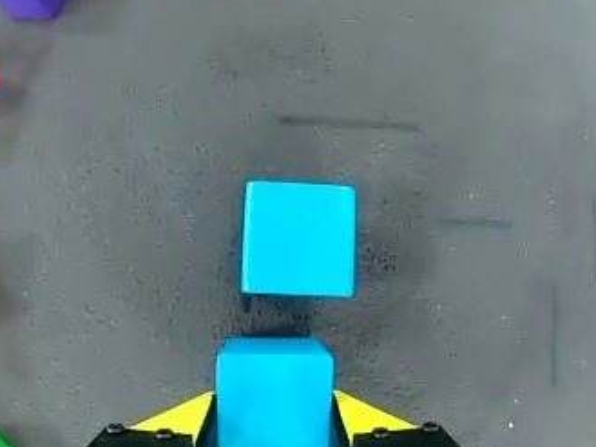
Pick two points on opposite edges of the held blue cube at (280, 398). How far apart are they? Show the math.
Real size ≈ 2.9 cm
Endpoints: (215, 397), (333, 400)
Size in pixels = √((333 - 215)² + (400 - 397)²) = 118 px
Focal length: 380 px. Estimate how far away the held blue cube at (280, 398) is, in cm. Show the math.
Depth = focal length × real size / size in pixels = 380 × 2.9 / 118 = 9.3 cm
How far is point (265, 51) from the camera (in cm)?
13.4
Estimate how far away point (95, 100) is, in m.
0.13
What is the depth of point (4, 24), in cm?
12.9
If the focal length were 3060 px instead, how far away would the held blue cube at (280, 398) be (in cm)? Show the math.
Depth = focal length × real size / size in pixels = 3060 × 2.9 / 118 = 75.2 cm
